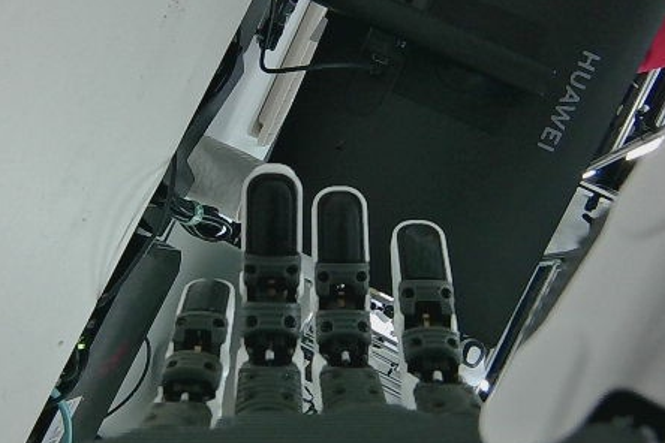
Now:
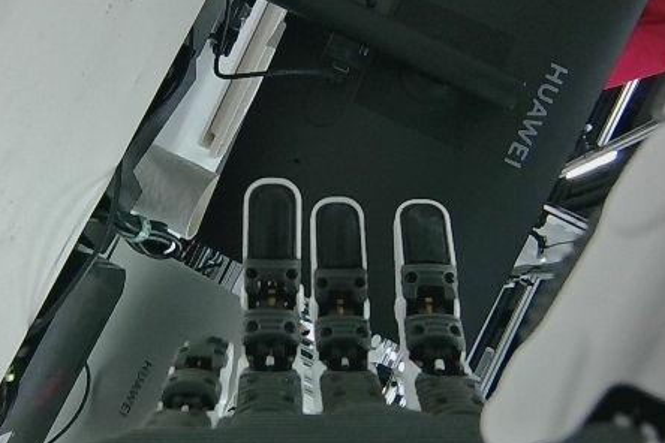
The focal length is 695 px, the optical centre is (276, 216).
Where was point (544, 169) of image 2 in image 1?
[577, 152]
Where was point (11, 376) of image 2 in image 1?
[81, 345]
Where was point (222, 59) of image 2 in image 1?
[268, 53]
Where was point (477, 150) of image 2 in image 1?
[510, 136]
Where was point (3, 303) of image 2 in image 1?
[76, 277]
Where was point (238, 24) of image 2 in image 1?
[283, 20]
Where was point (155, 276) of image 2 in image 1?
[207, 257]
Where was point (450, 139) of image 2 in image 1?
[484, 126]
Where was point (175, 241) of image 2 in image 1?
[226, 225]
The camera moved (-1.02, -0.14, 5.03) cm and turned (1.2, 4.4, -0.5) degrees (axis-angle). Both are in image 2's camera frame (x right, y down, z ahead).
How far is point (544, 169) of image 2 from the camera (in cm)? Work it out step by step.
Match in image 1: (577, 152)
Lens distortion: small
With the camera's turn undone = (577, 152) rotated by (-1.2, -4.4, 0.5) degrees = (516, 171)
Shift in x = 516 - 544 = -28 px
Pixels from centre = 516 - 276 = 240 px
Depth = (focal length * move right - pixels from centre * move ahead) / shift = (695 * (-1.02) - 240 * 5.03) / (-28) = (-708.9 - 1207.2) / (-28) = -1916.1 / (-28) = 68.4 cm
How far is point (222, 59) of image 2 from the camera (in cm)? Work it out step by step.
Match in image 1: (268, 53)
Lens distortion: small
With the camera's turn undone = (268, 53) rotated by (-1.2, -4.4, 0.5) degrees = (216, 67)
Shift in y = 67 - 59 = 8 px, too small to triangulate
Depth by eye: about 87.9 cm
